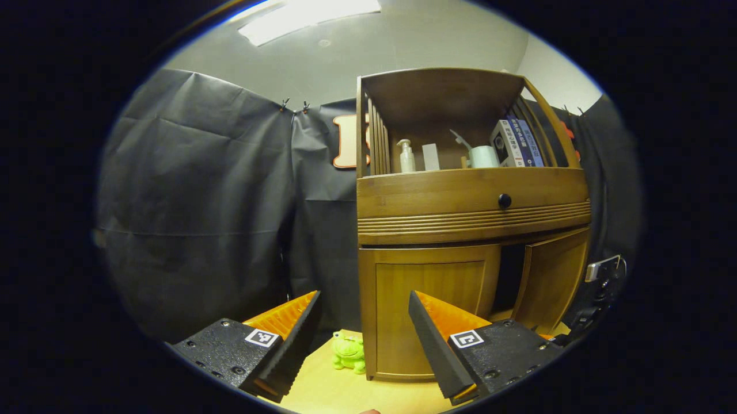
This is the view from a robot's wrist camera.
Prompt: Is the shoe cabinet seen at column 472, row 213 less than 0.1 m out from the lens? Yes or no?
Response: no

Prompt: Which one is closer to the lens, the spot at pixel column 309, row 197 or the spot at pixel column 462, row 296, in this image?
Response: It looks like the spot at pixel column 462, row 296 is nearer.

Prompt: distance from camera to the spot at pixel column 331, row 304, in meters?
Response: About 0.714 m.

Prompt: Does the spot at pixel column 328, row 241 appear closer to the camera than the spot at pixel column 372, row 253 in this picture? Yes or no?
Response: no

Prompt: Roughly how far is the shoe cabinet seen at column 472, row 213 from the spot at pixel column 372, row 253 in the actual scene, in meters?
Response: 0.199 m

Prompt: Estimate how far from the lens the spot at pixel column 489, row 126 is. I need it in meters.
Response: Maybe 0.537 m.

